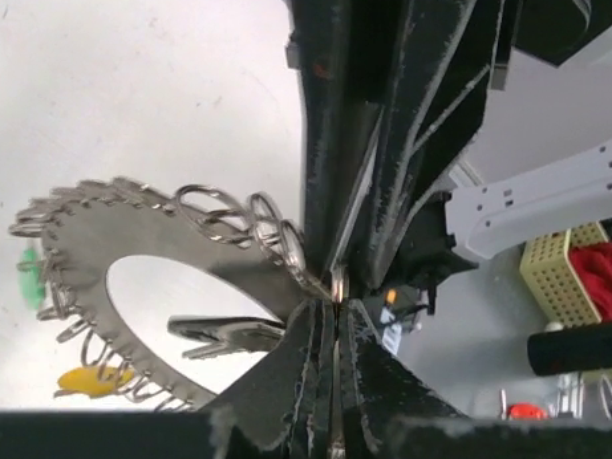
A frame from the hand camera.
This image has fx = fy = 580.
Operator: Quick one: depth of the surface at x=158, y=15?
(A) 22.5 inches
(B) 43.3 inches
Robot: (A) 22.5 inches
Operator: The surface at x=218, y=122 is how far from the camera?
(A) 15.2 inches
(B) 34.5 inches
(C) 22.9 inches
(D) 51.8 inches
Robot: (C) 22.9 inches
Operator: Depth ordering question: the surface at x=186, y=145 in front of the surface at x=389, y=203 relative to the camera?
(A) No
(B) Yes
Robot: (A) No
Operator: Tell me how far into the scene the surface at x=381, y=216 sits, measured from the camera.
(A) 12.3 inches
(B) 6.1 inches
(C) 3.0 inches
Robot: (B) 6.1 inches
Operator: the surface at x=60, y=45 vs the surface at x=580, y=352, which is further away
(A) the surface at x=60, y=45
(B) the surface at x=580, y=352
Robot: (B) the surface at x=580, y=352
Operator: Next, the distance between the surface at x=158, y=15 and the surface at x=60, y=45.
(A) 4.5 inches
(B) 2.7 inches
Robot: (A) 4.5 inches
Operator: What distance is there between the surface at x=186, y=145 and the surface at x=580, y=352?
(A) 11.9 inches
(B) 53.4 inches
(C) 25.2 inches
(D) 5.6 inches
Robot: (C) 25.2 inches
